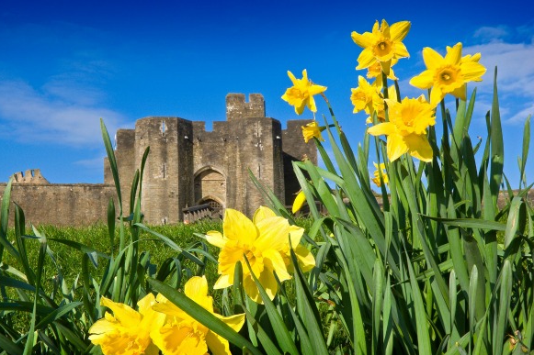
* **the daffodil clump at [161, 337] depth from viewpoint (cm):** 80.6
* **the daffodil petal at [220, 349] depth from viewpoint (cm):** 83.0
* **the yellow daffodil at [192, 332] depth from viewpoint (cm):** 81.1
* **the point at [449, 78] depth from viewpoint (cm):** 94.3
* **the point at [277, 225] depth from viewpoint (cm):** 81.1
